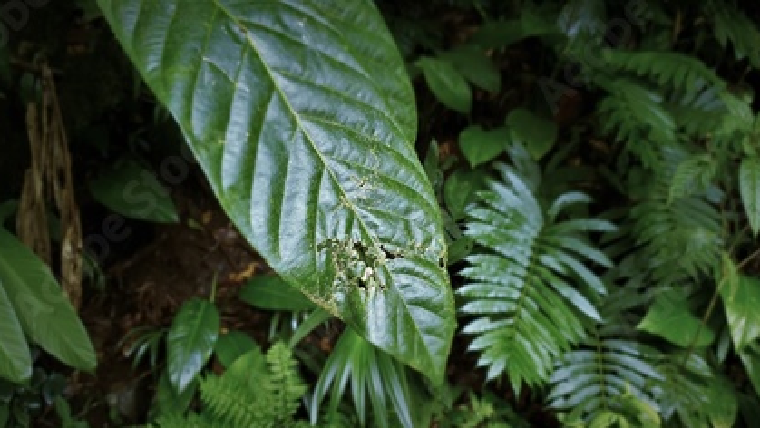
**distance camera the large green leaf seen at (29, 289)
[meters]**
~1.11 meters

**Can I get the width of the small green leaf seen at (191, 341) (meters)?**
~0.06 meters

